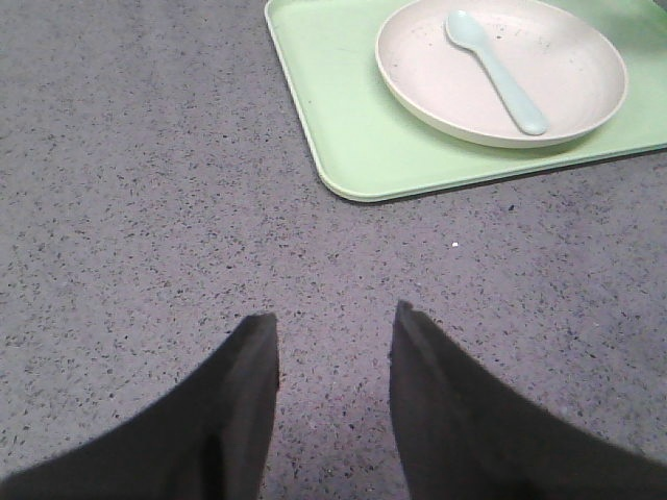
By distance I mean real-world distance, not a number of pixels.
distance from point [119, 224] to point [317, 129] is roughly 16 cm
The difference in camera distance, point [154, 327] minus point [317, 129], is -10 cm.
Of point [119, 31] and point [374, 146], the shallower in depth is point [374, 146].
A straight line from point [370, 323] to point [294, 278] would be 5 cm long.
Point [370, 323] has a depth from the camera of 30 cm.
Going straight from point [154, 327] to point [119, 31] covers 30 cm.
